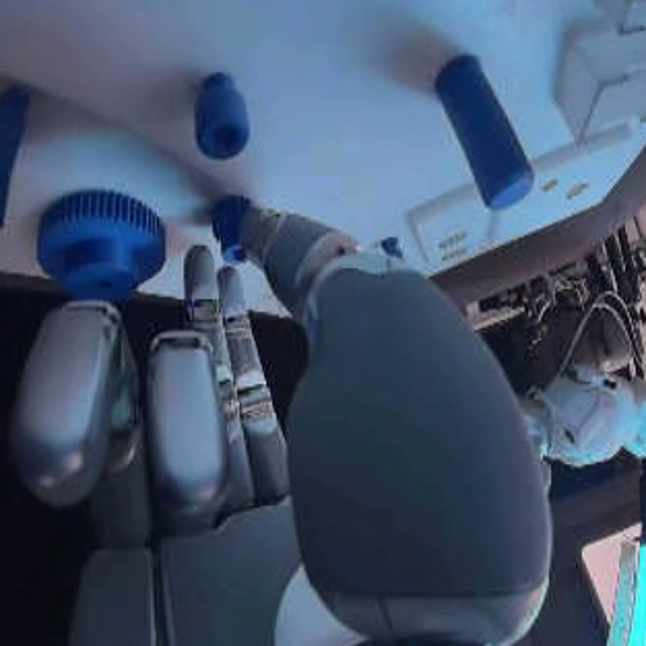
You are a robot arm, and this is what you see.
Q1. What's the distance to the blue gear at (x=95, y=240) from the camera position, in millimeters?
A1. About 94 millimeters

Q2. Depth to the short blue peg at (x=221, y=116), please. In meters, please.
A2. About 0.054 meters

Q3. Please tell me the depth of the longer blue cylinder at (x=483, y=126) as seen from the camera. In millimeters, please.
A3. About 60 millimeters

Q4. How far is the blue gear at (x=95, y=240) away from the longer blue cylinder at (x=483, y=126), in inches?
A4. About 5.5 inches

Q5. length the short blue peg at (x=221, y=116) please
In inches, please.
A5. About 0.7 inches

